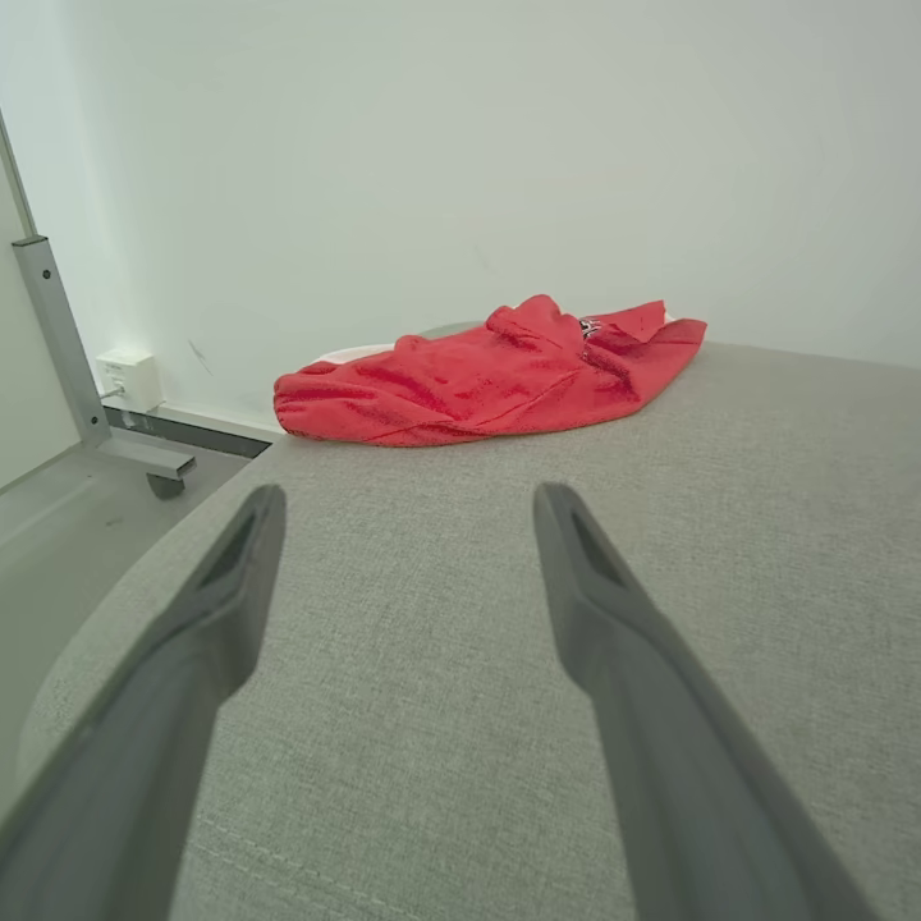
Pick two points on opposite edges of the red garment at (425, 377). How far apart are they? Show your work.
Real span ≈ 30.7 cm
Edge pixels: (275, 395), (700, 345)
Span in pixels = √((700 − 275)² + (395 − 345)²) = 428 px
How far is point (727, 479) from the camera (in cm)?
32.0
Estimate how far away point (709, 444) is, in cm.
34.8
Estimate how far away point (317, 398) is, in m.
0.41
